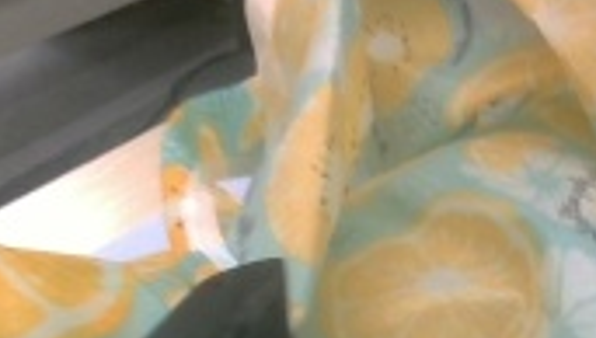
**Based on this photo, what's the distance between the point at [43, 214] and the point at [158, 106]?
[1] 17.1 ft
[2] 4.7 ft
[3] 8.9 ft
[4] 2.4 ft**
2

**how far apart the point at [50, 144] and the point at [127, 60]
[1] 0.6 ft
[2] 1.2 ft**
2

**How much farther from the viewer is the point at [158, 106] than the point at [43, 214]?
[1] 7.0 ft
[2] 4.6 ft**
2

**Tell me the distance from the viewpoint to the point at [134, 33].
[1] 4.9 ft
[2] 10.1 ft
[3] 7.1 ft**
3

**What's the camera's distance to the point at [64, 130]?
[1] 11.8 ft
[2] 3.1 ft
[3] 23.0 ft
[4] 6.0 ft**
4

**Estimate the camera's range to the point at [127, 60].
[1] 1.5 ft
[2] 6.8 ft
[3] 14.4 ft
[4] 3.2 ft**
2

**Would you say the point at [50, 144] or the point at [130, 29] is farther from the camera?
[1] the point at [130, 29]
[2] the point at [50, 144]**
1

